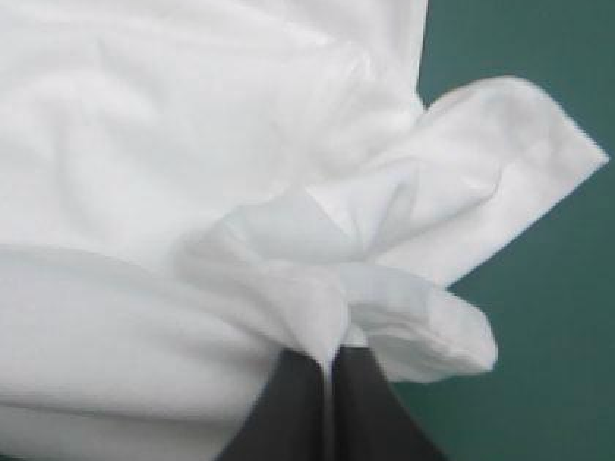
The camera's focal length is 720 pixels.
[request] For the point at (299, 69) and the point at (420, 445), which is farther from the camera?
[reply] The point at (299, 69).
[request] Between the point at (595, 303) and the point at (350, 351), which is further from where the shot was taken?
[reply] The point at (595, 303).
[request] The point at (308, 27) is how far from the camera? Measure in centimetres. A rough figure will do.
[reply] ~27 cm.
